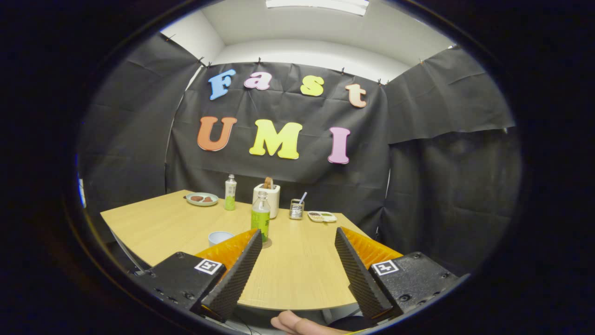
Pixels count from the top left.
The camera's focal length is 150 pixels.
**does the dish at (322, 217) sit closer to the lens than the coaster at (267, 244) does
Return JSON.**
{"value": false}

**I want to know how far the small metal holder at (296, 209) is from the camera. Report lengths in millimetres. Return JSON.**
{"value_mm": 775}

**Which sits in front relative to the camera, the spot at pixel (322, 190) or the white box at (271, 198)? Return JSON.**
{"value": "white box at (271, 198)"}

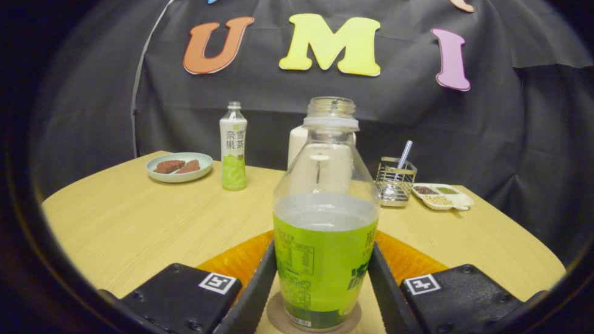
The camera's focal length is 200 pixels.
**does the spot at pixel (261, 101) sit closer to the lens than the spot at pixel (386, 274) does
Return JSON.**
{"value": false}

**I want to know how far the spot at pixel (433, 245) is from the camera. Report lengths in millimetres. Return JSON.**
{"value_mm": 256}

